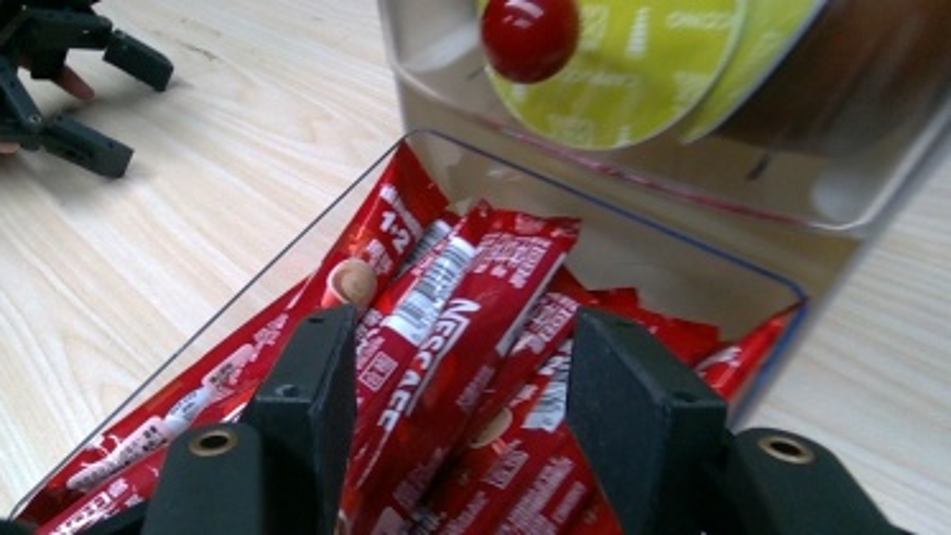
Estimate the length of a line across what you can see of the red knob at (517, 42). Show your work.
Physical size ≈ 1.6 cm
Opposite edges: (483, 42), (574, 42)
Size in pixels = 574 − 483 = 91 px
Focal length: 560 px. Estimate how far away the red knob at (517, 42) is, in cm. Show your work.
Distance = focal length × physical size / size in pixels = 560 × 1.6 / 91 = 9.8 cm
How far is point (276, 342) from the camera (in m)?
0.149
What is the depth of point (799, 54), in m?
0.092
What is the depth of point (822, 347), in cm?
20.2
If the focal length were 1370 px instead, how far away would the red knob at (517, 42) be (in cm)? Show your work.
Distance = focal length × physical size / size in pixels = 1370 × 1.6 / 91 = 24.1 cm
